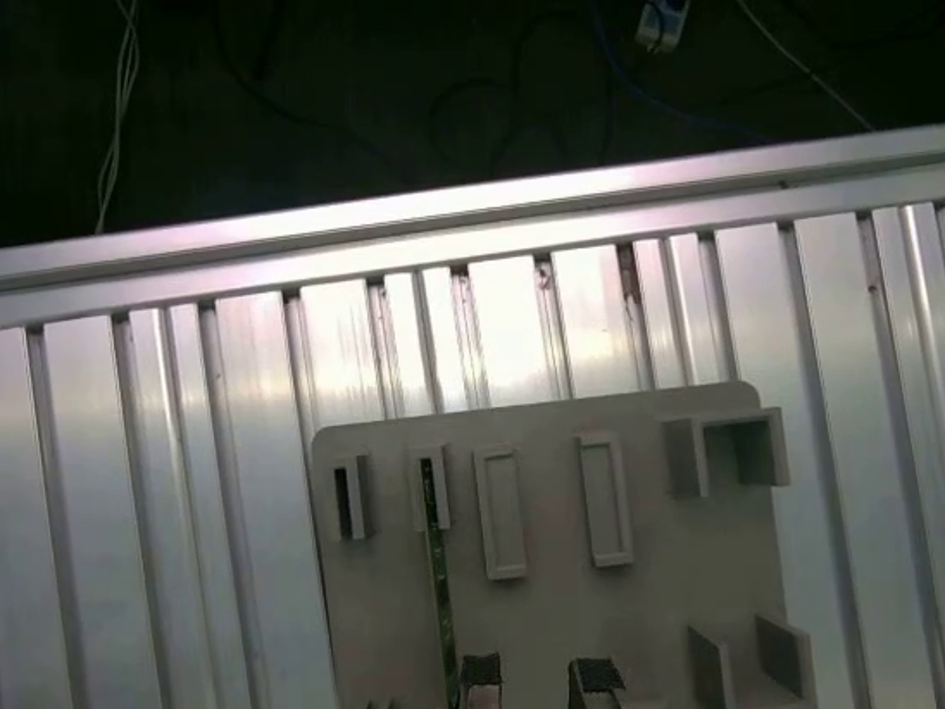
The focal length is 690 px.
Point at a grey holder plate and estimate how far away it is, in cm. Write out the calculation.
Pixel: (607, 521)
Endpoints: (332, 639), (780, 584)
Size in pixels = √((780 − 332)² + (639 − 584)²) = 451 px
Real size ≈ 20.5 cm
Distance = focal length × real size / size in pixels = 690 × 20.5 / 451 = 31.4 cm
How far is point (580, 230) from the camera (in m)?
0.324
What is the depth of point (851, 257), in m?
0.328
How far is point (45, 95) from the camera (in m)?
1.134
